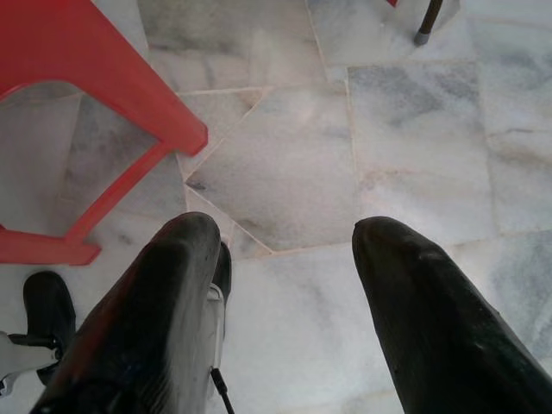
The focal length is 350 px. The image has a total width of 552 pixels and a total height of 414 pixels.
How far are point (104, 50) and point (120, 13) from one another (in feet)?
1.505

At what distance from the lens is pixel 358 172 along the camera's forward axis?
0.672m

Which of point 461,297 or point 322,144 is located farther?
point 322,144

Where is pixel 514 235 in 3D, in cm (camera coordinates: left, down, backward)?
(-47.8, 6.1, -68.8)

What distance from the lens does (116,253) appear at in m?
0.629

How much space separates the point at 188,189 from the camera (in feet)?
2.122

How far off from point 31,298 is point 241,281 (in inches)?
14.19

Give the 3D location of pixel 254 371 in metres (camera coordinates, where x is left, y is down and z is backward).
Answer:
(0.037, 0.305, -0.635)

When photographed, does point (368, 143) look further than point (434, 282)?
Yes

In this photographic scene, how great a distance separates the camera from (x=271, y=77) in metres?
0.671

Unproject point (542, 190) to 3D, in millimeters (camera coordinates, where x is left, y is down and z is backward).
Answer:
(-543, -31, -697)

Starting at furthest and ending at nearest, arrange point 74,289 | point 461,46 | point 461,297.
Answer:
1. point 461,46
2. point 74,289
3. point 461,297

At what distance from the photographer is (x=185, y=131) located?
53.8 cm

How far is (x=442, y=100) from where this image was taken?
692mm

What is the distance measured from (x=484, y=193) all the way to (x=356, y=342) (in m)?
0.389

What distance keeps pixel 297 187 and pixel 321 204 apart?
0.186 ft

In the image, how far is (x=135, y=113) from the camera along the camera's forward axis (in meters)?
0.399

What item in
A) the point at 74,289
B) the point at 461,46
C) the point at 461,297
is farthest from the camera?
the point at 461,46

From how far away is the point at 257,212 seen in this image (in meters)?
0.653

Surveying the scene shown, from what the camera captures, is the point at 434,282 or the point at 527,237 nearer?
the point at 434,282

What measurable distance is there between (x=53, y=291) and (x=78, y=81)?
45.4cm

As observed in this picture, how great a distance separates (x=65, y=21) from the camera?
0.811 ft

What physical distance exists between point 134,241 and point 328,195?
1.216 feet
